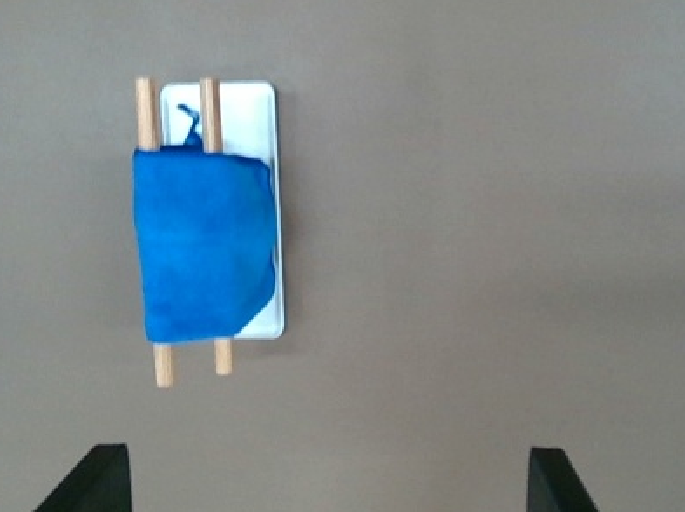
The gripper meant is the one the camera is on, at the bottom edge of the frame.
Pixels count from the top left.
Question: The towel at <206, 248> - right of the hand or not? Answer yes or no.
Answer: No.

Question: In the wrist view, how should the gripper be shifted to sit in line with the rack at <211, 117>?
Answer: Left: 0.115 meters, up: 0.121 meters.

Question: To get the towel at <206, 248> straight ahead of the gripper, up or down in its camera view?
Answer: Up.

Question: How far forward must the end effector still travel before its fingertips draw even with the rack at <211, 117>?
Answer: 0.373 meters.

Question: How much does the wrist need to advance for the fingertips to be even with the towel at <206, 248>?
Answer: 0.363 meters.

